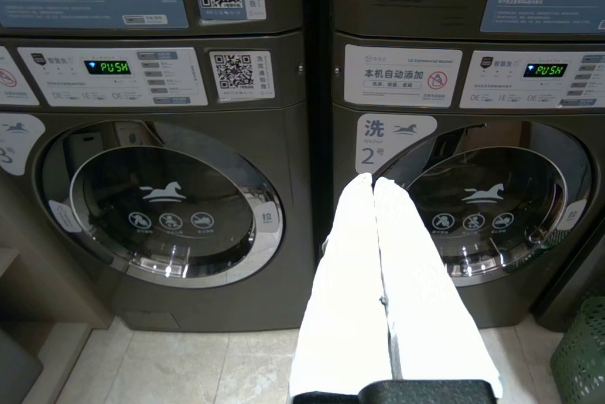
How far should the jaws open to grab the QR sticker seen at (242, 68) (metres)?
0.099 m.

